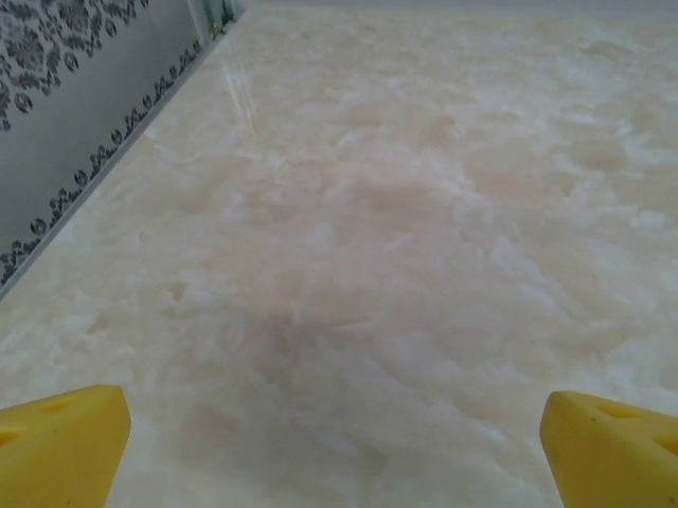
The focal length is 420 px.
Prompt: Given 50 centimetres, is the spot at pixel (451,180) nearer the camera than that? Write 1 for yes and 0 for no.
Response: 1

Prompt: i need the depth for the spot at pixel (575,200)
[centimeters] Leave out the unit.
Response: 26.5

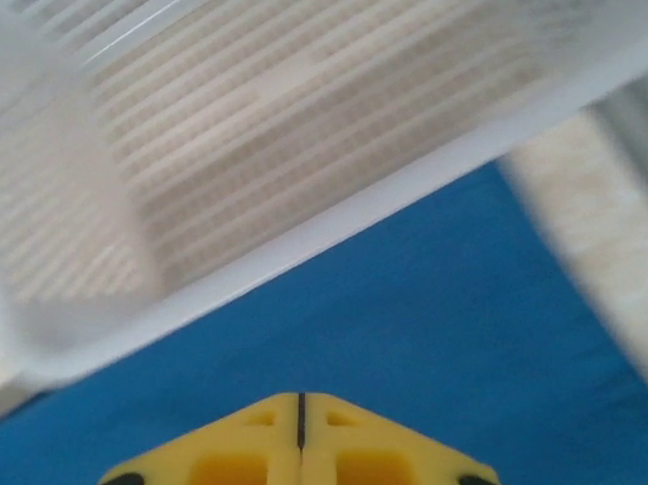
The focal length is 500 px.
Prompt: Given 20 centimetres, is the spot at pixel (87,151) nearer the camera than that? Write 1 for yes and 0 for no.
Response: 0

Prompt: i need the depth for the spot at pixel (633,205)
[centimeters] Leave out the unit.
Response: 27.2

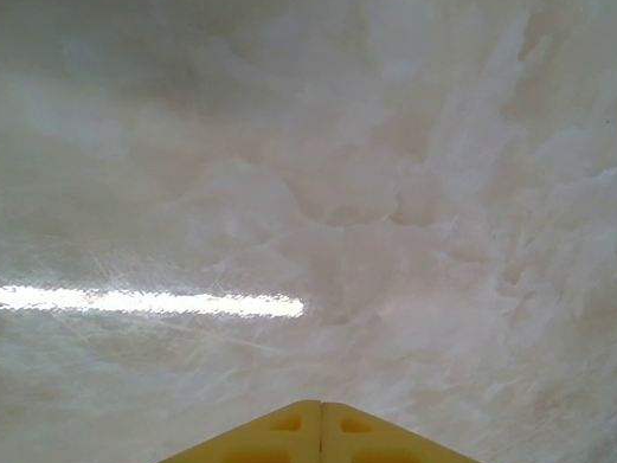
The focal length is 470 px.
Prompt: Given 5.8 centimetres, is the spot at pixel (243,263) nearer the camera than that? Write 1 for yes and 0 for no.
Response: 0

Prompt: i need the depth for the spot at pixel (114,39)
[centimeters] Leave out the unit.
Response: 10.2

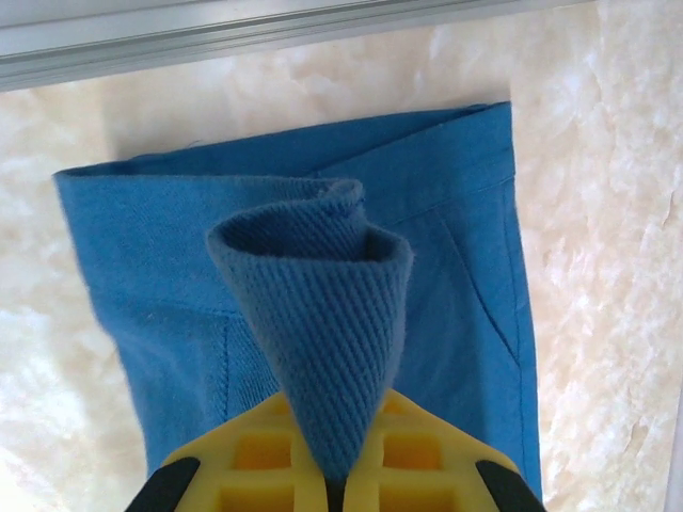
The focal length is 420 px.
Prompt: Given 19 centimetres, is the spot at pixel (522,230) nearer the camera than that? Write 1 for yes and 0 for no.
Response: 0

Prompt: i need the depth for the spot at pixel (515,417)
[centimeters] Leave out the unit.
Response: 30.5

